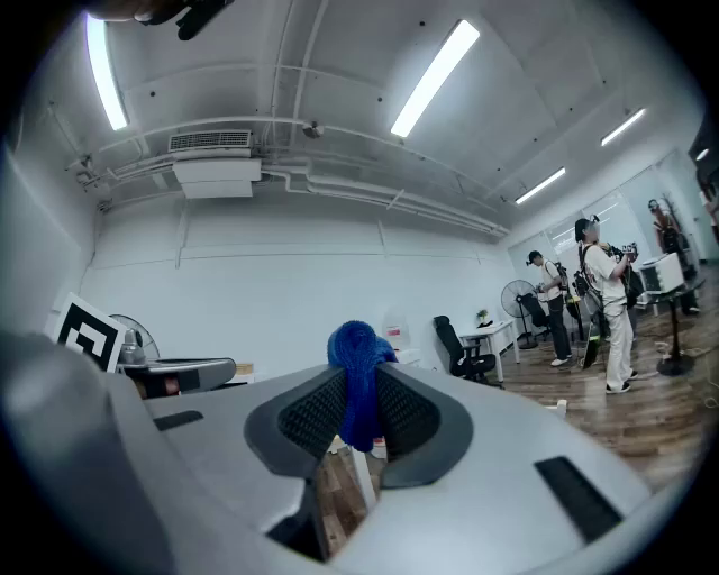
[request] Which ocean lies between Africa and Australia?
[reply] The Indian Ocean lies between Africa and Australia.
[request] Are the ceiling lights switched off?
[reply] No, the ceiling lights are on.
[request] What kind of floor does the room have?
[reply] The room has a brown wood-look floor.
[request] how about the blue cloth at x=356, y=345, is it farther than 0.1 feet from the camera
[reply] Yes
[request] What distance separates point x=257, y=303 from the blue cloth at x=356, y=345 in feet? Number only.
[reply] 6.3
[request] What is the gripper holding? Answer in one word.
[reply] Cloth
